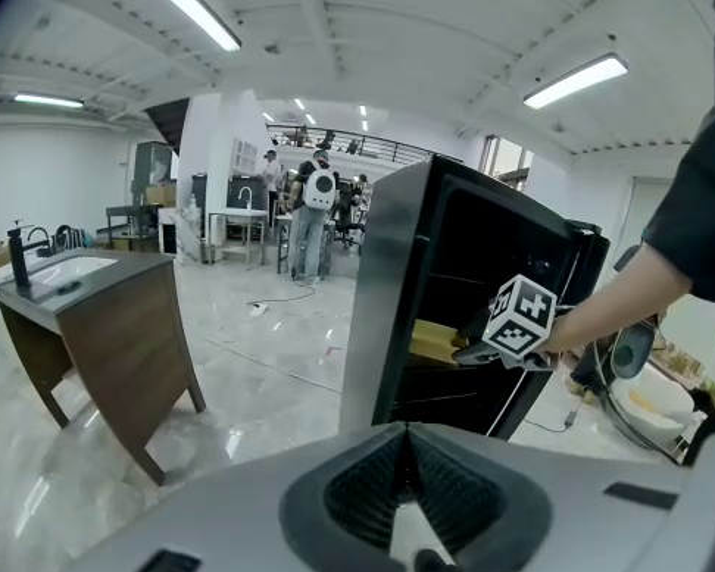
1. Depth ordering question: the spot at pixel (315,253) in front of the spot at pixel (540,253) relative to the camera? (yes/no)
no
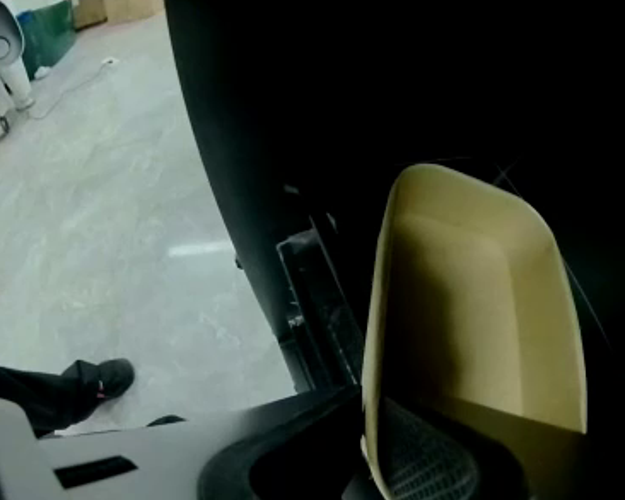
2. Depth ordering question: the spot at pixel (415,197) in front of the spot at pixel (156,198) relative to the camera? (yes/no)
yes
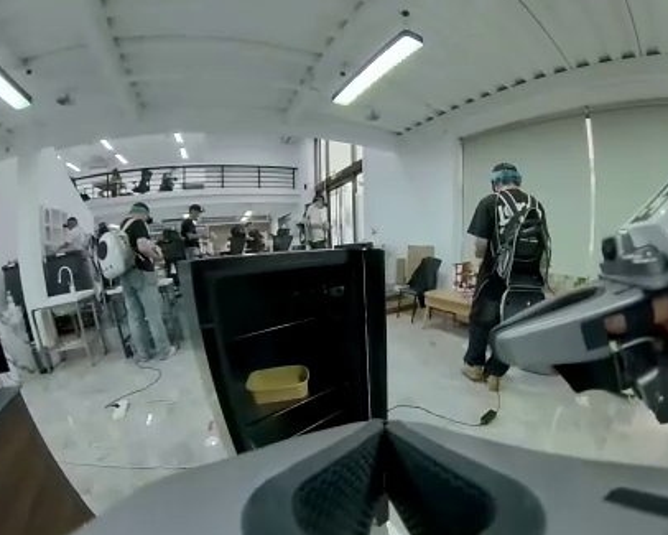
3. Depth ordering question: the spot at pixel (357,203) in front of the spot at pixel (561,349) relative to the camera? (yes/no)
no
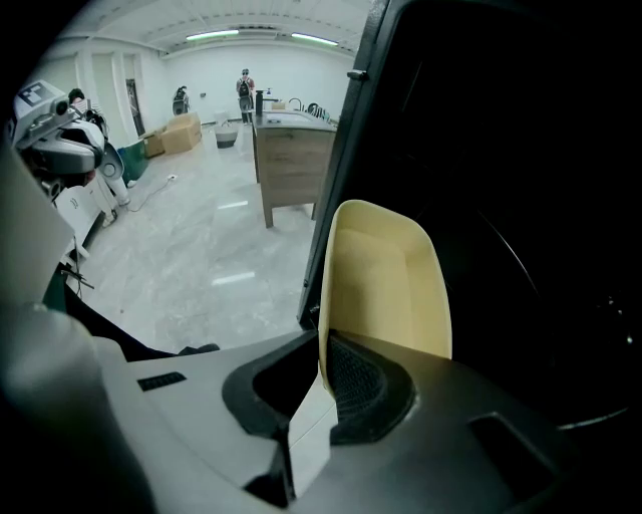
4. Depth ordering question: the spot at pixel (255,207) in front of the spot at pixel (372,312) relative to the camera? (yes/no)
no
